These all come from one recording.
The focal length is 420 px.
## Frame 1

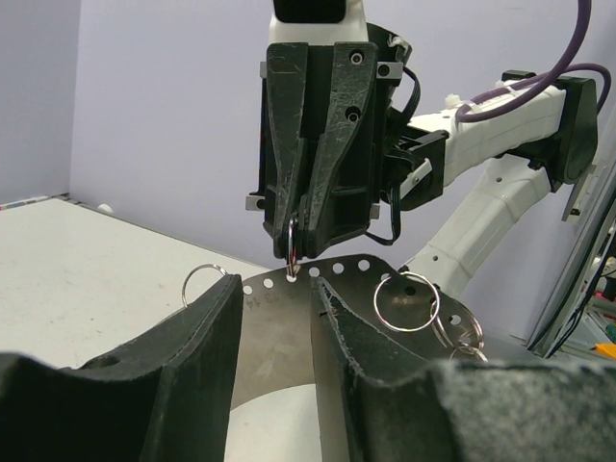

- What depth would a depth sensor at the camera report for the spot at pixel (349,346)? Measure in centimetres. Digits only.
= 8.4
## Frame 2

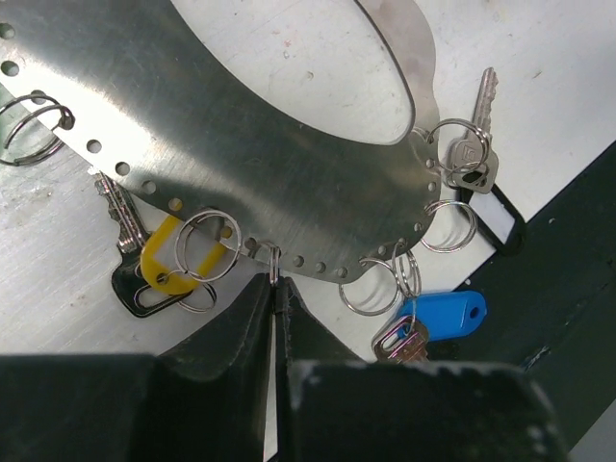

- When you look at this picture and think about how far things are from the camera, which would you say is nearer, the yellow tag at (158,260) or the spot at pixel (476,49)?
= yellow tag at (158,260)
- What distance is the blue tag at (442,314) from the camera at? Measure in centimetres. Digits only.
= 18.4
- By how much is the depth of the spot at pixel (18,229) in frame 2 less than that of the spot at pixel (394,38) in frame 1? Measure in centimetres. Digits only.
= 17.7
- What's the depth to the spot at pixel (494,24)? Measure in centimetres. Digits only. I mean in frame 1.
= 68.4
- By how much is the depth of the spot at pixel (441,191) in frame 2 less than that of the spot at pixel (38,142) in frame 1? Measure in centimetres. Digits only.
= 64.2
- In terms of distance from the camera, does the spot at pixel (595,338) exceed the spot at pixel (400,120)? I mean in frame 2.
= yes
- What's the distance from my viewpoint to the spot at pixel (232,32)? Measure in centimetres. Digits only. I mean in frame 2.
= 13.6
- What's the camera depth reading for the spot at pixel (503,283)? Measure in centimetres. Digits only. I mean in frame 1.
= 77.1
